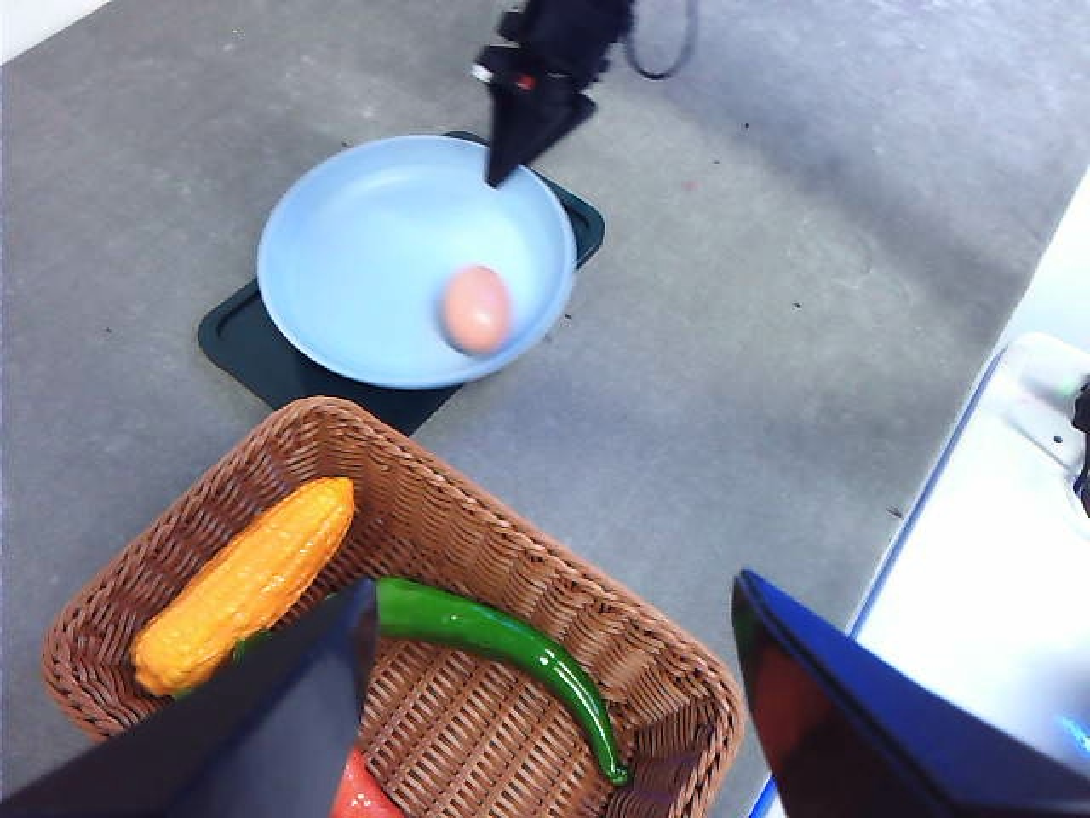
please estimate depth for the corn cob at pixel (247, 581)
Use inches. 15.5 inches.
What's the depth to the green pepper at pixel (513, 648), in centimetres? It's 40.2 centimetres away.
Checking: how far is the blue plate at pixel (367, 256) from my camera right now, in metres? About 0.576 metres from the camera.
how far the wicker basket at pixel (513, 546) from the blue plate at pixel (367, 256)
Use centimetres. 27.7 centimetres
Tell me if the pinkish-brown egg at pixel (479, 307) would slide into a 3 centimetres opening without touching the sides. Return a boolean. false
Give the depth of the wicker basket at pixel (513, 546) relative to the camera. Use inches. Roughly 16.1 inches from the viewpoint.
